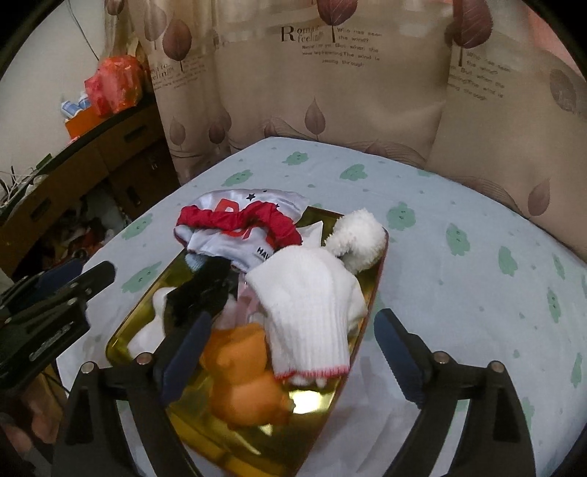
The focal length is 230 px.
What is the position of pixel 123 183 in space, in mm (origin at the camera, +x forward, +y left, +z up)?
(632, 620, 239)

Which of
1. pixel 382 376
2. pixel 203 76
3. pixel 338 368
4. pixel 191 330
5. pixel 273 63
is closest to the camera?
pixel 191 330

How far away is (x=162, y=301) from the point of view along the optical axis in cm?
16.9

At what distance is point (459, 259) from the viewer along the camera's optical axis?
23.1 cm

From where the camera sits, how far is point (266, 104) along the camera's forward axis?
1.562 ft

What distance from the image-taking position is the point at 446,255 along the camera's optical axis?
238 millimetres

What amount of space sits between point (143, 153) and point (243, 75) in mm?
480

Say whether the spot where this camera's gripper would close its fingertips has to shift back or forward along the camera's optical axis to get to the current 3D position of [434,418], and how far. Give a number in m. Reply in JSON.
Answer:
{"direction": "back", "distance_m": 0.087}

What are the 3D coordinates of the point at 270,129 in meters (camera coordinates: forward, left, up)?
(0.539, 0.058, 0.316)

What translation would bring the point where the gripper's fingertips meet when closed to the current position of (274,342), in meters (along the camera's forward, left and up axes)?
(0.000, 0.012, -0.021)

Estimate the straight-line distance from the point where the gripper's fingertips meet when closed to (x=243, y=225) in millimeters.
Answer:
86

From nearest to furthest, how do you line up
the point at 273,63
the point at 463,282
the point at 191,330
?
the point at 191,330
the point at 463,282
the point at 273,63

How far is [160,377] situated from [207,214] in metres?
0.15

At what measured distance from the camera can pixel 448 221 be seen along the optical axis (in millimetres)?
281

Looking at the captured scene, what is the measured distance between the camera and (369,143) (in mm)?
414

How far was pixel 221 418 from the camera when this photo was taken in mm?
113

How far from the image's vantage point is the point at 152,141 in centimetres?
63.5

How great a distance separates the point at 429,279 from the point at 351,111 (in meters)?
0.35

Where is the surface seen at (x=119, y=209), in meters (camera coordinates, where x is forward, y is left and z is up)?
(0.785, 0.782, 0.176)

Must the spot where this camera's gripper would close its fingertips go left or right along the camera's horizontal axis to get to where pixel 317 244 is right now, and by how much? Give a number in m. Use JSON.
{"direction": "right", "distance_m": 0.021}

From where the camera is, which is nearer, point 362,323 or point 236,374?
point 236,374

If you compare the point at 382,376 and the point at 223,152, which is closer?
the point at 382,376

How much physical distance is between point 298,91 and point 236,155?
7.98 inches

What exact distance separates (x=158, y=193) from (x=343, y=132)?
74.1 centimetres

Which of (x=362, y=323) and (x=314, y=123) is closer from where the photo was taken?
(x=362, y=323)

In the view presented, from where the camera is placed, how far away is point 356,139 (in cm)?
42.3

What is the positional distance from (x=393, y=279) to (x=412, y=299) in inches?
1.24
